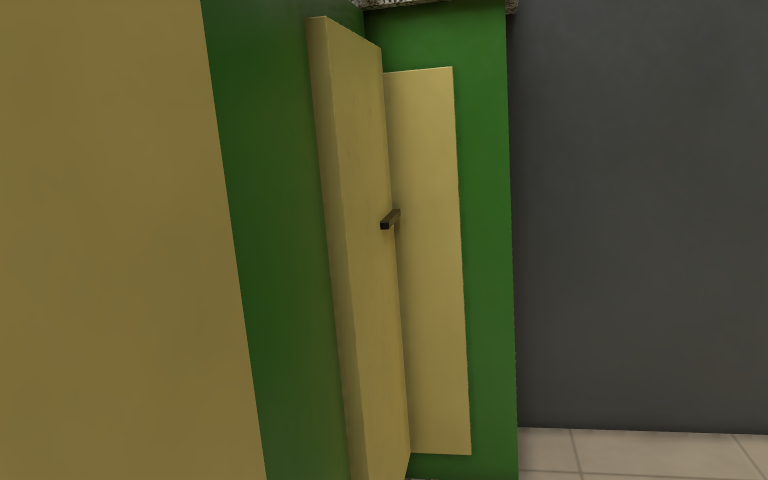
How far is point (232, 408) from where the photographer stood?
0.359 metres

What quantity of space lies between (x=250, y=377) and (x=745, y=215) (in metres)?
1.019

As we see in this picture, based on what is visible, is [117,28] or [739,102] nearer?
[117,28]

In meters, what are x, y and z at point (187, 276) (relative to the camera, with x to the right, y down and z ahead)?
(-0.112, 0.021, 0.312)

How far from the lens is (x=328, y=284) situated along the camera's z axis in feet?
2.157

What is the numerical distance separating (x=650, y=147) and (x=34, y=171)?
1.055 m

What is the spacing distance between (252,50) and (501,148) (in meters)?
0.528

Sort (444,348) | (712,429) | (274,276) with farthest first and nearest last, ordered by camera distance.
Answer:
(712,429), (444,348), (274,276)

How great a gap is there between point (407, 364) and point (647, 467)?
0.504 meters

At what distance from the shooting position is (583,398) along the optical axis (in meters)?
1.172

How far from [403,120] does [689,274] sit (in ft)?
2.118

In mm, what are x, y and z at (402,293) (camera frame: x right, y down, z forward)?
(33, 96, 982)

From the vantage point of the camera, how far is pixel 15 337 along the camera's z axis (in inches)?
7.86

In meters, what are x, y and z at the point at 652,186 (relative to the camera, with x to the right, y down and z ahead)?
(0.514, -0.102, 1.053)

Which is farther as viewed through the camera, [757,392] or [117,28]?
[757,392]

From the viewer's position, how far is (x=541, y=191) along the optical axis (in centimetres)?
109.3

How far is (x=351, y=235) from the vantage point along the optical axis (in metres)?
0.673

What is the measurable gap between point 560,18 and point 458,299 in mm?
553

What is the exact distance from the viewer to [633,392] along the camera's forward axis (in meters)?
1.149

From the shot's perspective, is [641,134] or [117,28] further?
[641,134]

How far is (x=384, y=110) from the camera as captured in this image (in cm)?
91.1

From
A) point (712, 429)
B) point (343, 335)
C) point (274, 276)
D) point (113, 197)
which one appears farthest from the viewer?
point (712, 429)

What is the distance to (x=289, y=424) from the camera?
521 mm
